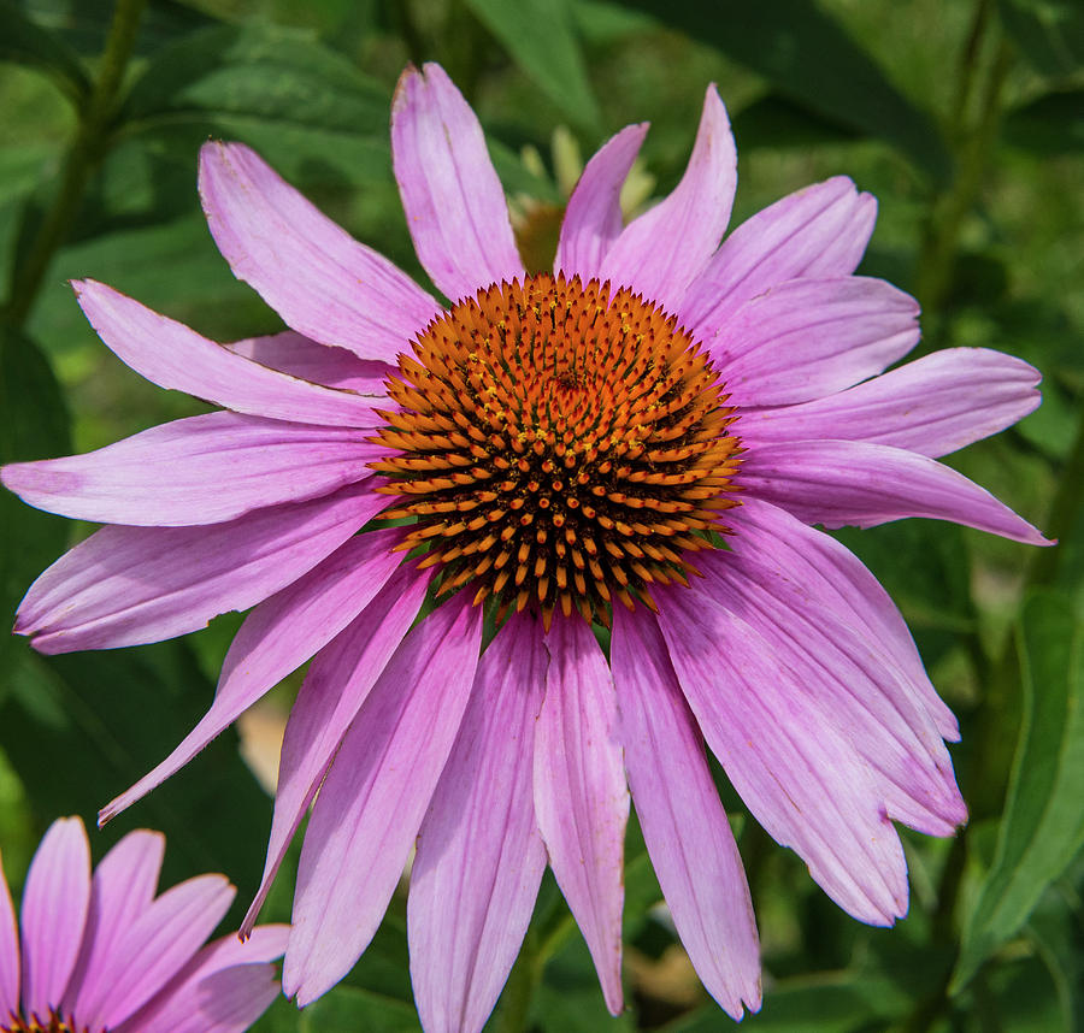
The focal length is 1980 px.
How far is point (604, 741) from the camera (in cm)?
16.8
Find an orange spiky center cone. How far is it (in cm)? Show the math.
Pixel: (557, 447)
Edge pixels: (390, 396), (730, 494)
Apparent size = √((730 − 390)² + (494 − 396)²) = 354 px
Actual size ≈ 3.2 cm
Distance from the camera = focal length × actual size / apparent size = 1980 × 3.2 / 354 = 17.9 cm
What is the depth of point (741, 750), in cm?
17.0
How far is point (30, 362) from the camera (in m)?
0.217
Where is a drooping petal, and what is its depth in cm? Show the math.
Pixel: (683, 816)
Edge pixels: (622, 607), (741, 1015)
Apparent size = √((741 − 622)² + (1015 − 607)²) = 425 px
Actual size ≈ 3.6 cm
Distance from the camera = focal length × actual size / apparent size = 1980 × 3.6 / 425 = 16.8 cm
